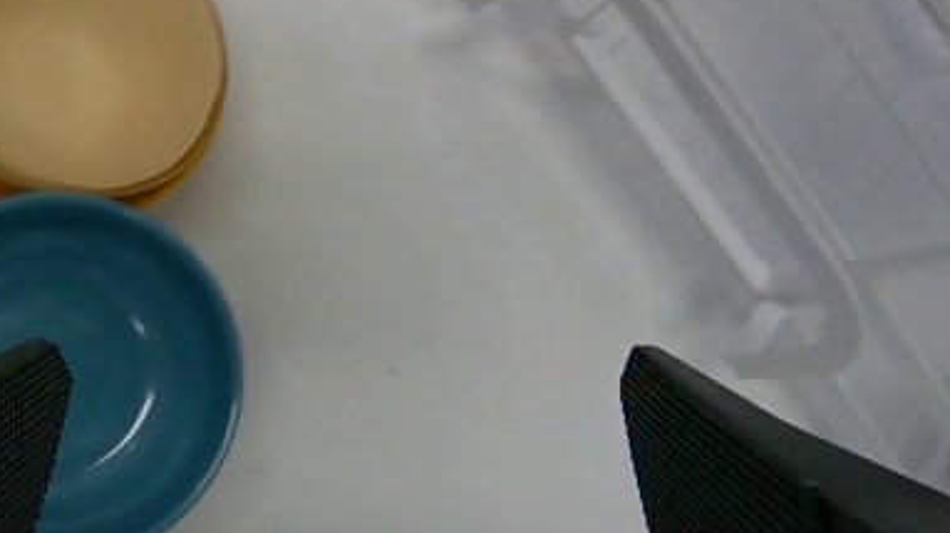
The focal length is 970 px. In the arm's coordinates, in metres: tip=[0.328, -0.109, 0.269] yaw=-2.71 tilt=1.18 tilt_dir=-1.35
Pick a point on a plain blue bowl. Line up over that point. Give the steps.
Plain blue bowl: pixel (75, 271)
Spot straight below the gripper: (88, 430)
Offset right in the picture ~ -0.011 m
Offset up in the picture ~ 0.052 m
Picture right, in the arm's axes = (cos(yaw), sin(yaw)) = (cos(-2.71), sin(-2.71)) = (-0.908, -0.418)
Picture up, in the arm's axes = (-sin(yaw), cos(yaw)) = (0.418, -0.908)
Move = offset right * picture right + offset up * picture up = -0.011 * (-0.908, -0.418) + 0.052 * (0.418, -0.908) = (0.032, -0.043) m
Target = tip + move = (0.328, -0.109) + (0.032, -0.043) = (0.360, -0.152) m
Length of the move = sqrt(0.032**2 + (-0.043)**2) = 0.054 m
Already lined up (within 0.02 m)? 0.054 >= 0.02, so no
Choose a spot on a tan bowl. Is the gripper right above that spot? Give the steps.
Tan bowl: pixel (65, 48)
Spot straight below the gripper: (88, 430)
Offset right in the picture ~ -0.018 m
Offset up in the picture ~ 0.149 m
Picture right, in the arm's axes = (cos(yaw), sin(yaw)) = (cos(-2.71), sin(-2.71)) = (-0.908, -0.418)
Picture up, in the arm's axes = (-sin(yaw), cos(yaw)) = (0.418, -0.908)
Move = offset right * picture right + offset up * picture up = -0.018 * (-0.908, -0.418) + 0.149 * (0.418, -0.908) = (0.079, -0.128) m
Target = tip + move = (0.328, -0.109) + (0.079, -0.128) = (0.407, -0.237) m
Length of the move = sqrt(0.079**2 + (-0.128)**2) = 0.150 m
Lined up (within 0.02 m)? 0.150 >= 0.02, so no
